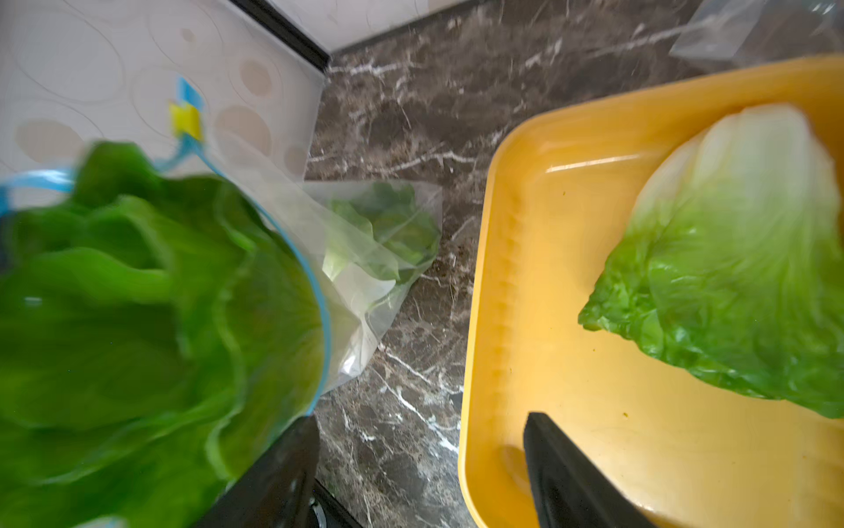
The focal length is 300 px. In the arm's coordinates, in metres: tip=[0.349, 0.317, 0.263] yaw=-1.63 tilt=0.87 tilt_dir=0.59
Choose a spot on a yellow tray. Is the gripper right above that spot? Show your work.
Yellow tray: pixel (548, 320)
Spot straight below the gripper: (569, 359)
Offset right in the picture ≈ -0.016 m
Offset up in the picture ≈ 0.036 m
Picture right, in the arm's axes = (cos(yaw), sin(yaw)) = (cos(-1.63), sin(-1.63)) = (-0.059, -0.998)
Picture up, in the arm's axes = (-sin(yaw), cos(yaw)) = (0.998, -0.059)
Move = offset right × picture right + offset up × picture up = -0.016 × (-0.059, -0.998) + 0.036 × (0.998, -0.059) = (0.037, 0.014) m
Target = tip + move = (0.349, 0.317) + (0.037, 0.014) = (0.386, 0.331) m
Length of the move = √(0.037² + 0.014²) = 0.040 m
Lined up (within 0.02 m)? 0.040 ≥ 0.02, so no
